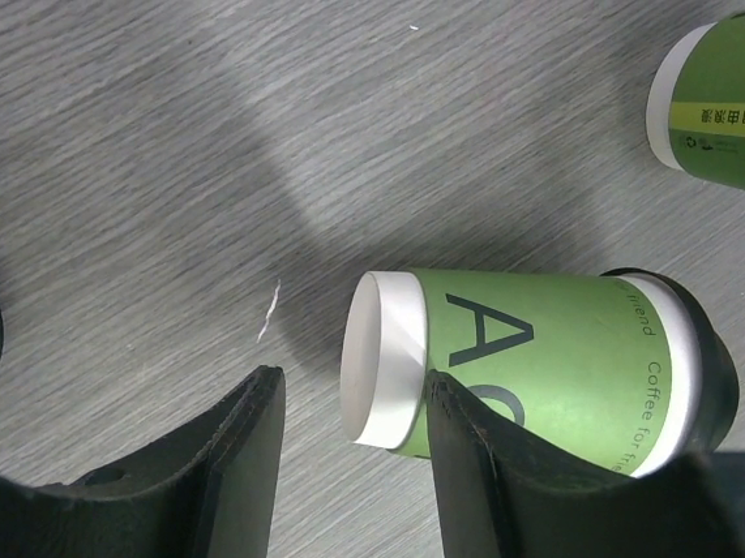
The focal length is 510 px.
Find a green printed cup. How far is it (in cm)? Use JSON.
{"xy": [612, 365], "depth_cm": 16.0}
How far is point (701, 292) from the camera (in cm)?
27.5
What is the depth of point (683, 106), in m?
0.20
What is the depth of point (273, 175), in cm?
17.8
